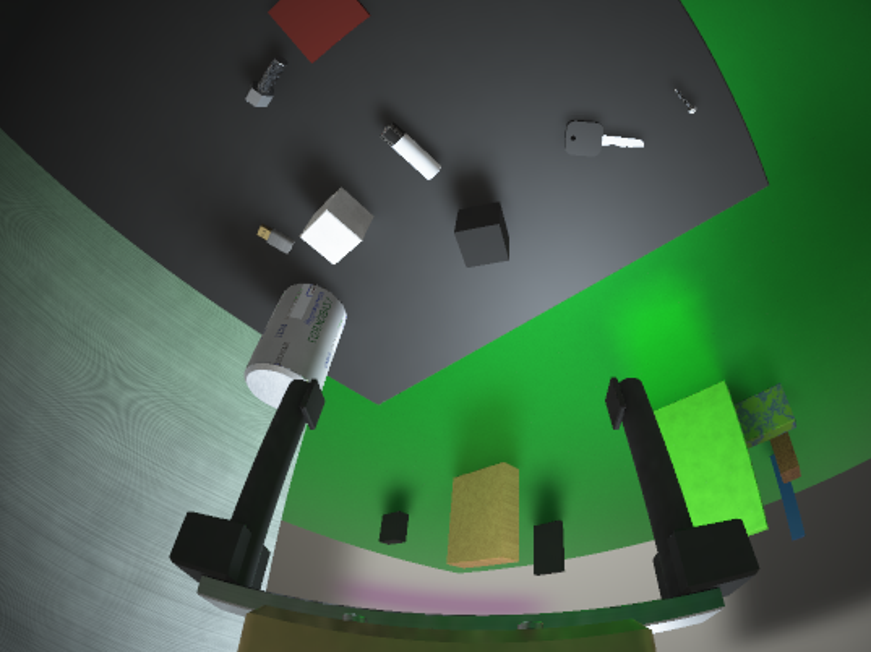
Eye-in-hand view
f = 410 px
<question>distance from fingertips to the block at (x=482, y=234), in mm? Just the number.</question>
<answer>185</answer>
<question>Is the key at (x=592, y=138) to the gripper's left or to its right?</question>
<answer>right</answer>
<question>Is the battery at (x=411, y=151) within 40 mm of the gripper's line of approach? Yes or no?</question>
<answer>no</answer>
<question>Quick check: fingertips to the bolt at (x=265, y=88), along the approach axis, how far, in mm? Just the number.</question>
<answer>187</answer>
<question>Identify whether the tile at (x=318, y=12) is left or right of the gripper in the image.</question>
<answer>left</answer>
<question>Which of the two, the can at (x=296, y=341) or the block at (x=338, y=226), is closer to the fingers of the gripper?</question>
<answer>block</answer>
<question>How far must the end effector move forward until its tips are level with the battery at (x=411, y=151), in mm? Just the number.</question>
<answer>195</answer>
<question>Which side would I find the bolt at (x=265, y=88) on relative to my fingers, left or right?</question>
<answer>left</answer>
